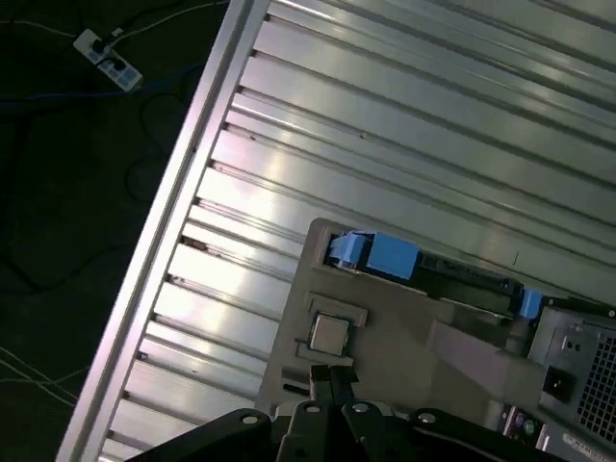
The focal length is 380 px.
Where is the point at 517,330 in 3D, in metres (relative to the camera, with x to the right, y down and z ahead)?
(0.212, 0.094, 0.379)

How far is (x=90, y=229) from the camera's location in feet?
3.909

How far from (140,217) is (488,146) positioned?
1080mm

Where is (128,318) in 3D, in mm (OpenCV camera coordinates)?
(-175, 80, 372)

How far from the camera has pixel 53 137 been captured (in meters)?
1.193

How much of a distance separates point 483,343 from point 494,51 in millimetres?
300

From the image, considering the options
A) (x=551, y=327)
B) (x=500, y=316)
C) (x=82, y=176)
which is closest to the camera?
(x=500, y=316)

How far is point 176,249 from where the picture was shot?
373 mm

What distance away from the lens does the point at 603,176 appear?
1.270 ft

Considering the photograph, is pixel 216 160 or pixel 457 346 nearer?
pixel 457 346

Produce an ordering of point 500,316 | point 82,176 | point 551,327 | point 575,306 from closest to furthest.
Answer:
point 500,316, point 575,306, point 551,327, point 82,176

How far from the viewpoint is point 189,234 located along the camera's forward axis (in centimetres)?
37.3

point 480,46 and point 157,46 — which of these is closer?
point 480,46

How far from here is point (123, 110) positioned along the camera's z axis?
47.54 inches

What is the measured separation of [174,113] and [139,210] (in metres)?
0.330

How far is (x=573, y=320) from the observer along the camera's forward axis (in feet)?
1.141

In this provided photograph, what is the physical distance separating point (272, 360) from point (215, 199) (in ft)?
0.541

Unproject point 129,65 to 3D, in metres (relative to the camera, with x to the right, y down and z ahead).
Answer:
(-0.563, -0.543, 1.202)

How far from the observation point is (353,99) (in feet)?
1.259

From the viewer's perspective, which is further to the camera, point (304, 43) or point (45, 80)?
point (45, 80)

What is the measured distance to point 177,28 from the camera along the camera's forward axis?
4.027 feet

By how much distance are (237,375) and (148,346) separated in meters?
0.091

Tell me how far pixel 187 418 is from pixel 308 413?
305 mm
